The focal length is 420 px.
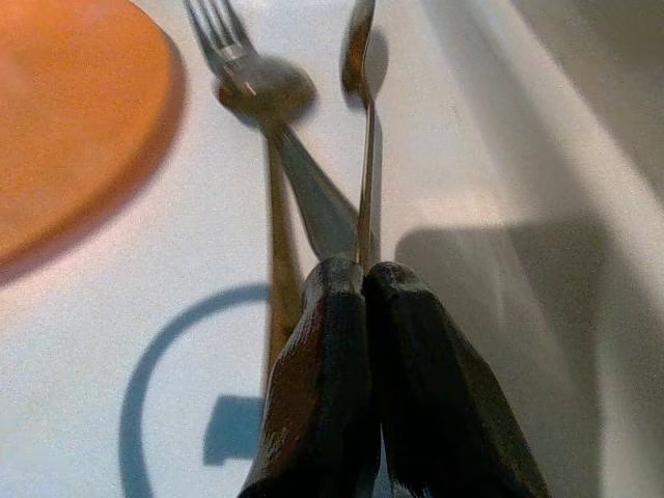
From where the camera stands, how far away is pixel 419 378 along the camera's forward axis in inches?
2.46

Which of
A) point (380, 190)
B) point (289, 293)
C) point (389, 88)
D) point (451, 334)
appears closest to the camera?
point (451, 334)

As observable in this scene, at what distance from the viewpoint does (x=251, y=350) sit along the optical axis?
0.120 meters

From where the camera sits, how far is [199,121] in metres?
0.187

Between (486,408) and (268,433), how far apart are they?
0.104ft

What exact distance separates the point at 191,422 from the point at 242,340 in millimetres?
25

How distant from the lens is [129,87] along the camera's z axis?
193 millimetres

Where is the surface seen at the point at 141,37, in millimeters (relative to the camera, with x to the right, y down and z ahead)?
(-99, -108, 217)

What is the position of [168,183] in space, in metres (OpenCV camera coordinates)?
(-0.065, -0.025, 0.166)

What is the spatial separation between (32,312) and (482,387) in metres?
0.143

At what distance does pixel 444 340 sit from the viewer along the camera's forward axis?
0.221ft

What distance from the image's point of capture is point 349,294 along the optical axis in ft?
0.254

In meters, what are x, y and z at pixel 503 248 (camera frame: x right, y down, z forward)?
(0.053, 0.001, 0.129)

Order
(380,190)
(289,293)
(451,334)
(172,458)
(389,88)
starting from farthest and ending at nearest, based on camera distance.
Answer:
(389,88)
(380,190)
(289,293)
(172,458)
(451,334)

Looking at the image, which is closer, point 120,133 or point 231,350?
point 231,350

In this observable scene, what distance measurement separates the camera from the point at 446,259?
132mm

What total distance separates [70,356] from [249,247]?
0.063 meters

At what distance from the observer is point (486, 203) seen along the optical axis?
0.140 meters

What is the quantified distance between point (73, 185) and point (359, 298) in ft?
0.446

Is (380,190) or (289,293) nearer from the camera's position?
(289,293)

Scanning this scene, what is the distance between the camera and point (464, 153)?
15.4cm

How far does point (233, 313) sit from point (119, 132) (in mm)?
101

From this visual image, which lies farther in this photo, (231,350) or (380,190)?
(380,190)
